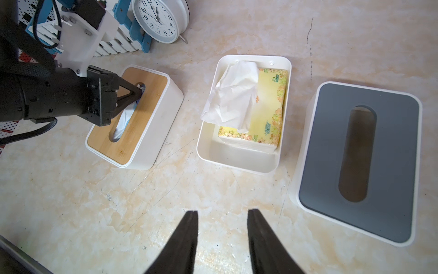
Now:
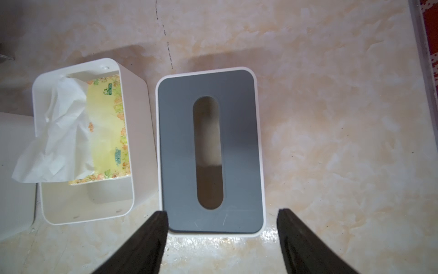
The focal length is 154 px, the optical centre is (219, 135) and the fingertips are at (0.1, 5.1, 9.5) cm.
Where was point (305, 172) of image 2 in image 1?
out of view
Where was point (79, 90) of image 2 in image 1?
[254, 72]
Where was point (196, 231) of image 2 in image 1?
[329, 215]
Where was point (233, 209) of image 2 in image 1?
[374, 210]
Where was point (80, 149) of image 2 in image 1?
[247, 111]
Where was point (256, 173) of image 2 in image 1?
[409, 184]
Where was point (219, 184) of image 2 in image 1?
[363, 182]
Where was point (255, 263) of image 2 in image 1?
out of view
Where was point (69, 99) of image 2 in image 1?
[243, 76]
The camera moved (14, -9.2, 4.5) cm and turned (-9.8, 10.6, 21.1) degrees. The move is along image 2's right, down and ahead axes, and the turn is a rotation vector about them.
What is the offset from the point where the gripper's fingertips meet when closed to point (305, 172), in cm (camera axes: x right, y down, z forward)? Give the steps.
Same point in image 1: out of view, so can't triangulate
Depth ≈ 21.4 cm
Right of the camera ≈ 11.9 cm
Down from the camera ≈ 4.8 cm
Offset = (right, down, depth) - fingertips = (11.9, 4.8, 21.4) - (0.1, 5.1, 9.5) = (11.8, -0.3, 11.9) cm
Would the fingertips close on that exact spot? no
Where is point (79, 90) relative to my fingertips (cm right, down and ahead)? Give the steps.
Same point in image 1: (254, 72)
Lens distortion: small
Without the rotation = (254, 72) rotated by (9.8, -10.6, -21.1) degrees = (195, 36)
Shift in x = 195 - 79 = 116 px
Pixels from centre = 195 - 219 = -24 px
Depth = (focal length * move right - pixels from centre * move ahead) / shift = (154 * 14 - (-24) * 4.5) / 116 = (2156 - (-108)) / 116 = 2264 / 116 = 19.5 cm
Right of the camera ≈ -17.9 cm
Down from the camera ≈ -5.3 cm
Offset = (right, down, depth) - fingertips = (-17.9, -5.3, 19.5) - (0.1, 5.1, 9.5) = (-18.0, -10.4, 10.0) cm
Would the fingertips close on that exact spot? no
